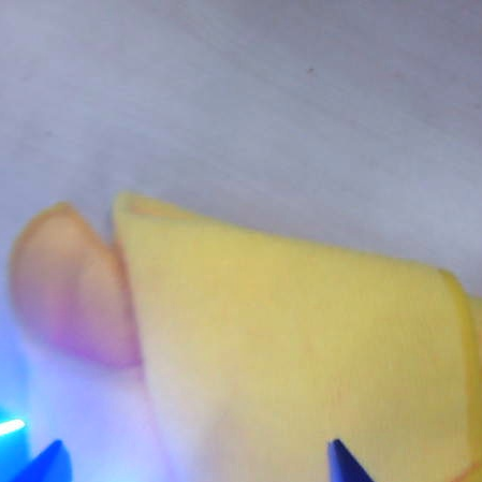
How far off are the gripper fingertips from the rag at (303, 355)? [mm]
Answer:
105mm
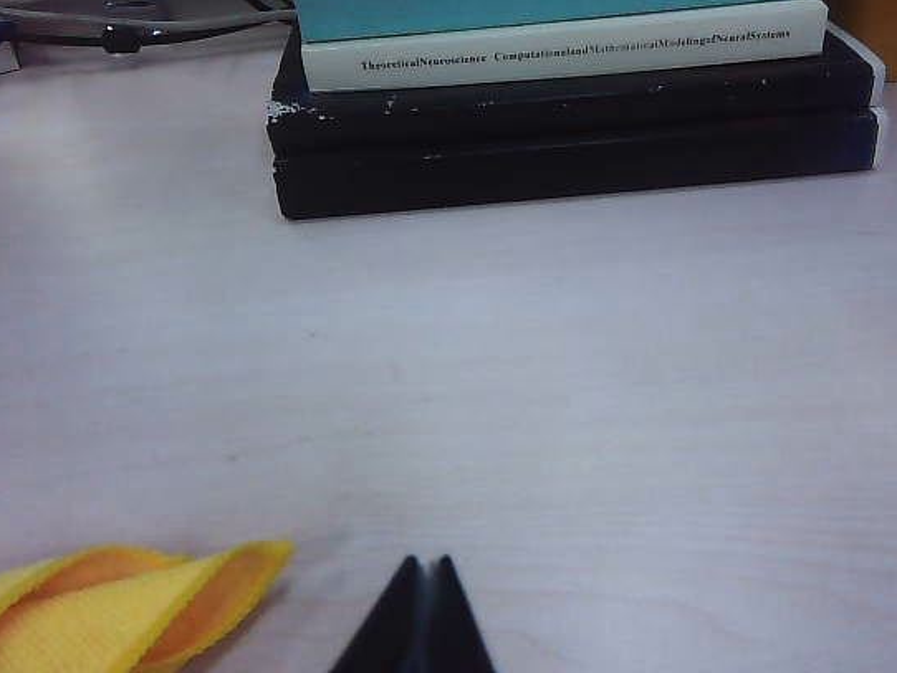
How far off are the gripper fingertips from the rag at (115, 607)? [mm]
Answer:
138mm
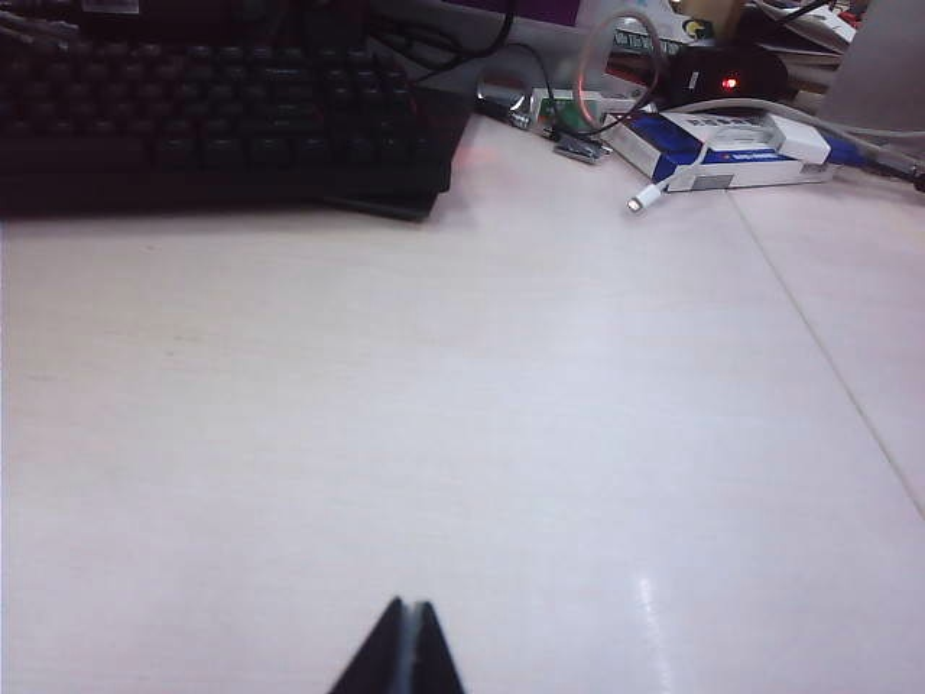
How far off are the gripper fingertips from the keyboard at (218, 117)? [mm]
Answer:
353mm
